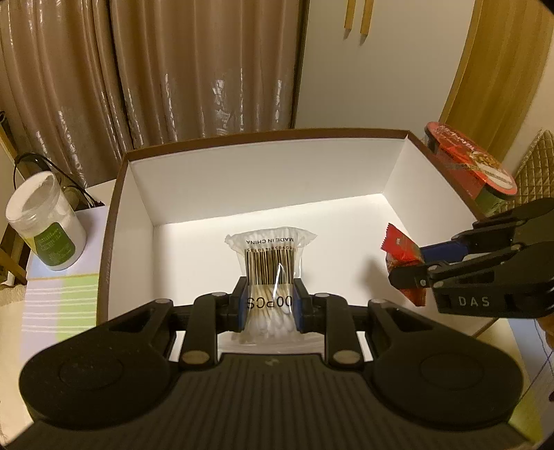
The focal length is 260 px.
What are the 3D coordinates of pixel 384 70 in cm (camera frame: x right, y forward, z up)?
(29.9, 55.7, 40.2)

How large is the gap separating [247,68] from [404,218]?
994 mm

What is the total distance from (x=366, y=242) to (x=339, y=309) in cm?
24.6

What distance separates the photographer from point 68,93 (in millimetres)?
758

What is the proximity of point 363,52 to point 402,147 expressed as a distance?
51.1 cm

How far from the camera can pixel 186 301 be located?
25.0cm

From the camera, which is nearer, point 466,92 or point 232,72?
point 466,92

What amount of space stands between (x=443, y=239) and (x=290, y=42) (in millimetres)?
1037

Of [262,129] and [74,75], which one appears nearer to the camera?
[74,75]

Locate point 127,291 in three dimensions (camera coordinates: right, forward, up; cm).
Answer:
(-11.1, 17.2, -5.4)

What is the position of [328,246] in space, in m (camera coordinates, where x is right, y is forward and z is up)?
(0.068, 0.307, -0.031)

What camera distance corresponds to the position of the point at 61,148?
0.906 m

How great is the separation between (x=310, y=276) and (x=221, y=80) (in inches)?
41.54

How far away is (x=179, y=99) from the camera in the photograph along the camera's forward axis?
1.034m

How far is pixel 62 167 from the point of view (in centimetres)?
97.5

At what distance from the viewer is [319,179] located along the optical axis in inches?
12.47

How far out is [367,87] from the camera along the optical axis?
2.145 ft

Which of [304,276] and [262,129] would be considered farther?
[262,129]

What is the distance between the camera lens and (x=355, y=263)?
0.294 metres

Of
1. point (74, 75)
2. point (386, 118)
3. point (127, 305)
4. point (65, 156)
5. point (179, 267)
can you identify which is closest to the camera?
point (127, 305)

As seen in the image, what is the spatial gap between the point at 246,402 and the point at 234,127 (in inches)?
51.46

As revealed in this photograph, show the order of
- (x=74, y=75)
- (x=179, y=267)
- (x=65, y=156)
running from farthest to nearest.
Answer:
(x=65, y=156) → (x=74, y=75) → (x=179, y=267)

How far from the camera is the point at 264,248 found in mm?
155
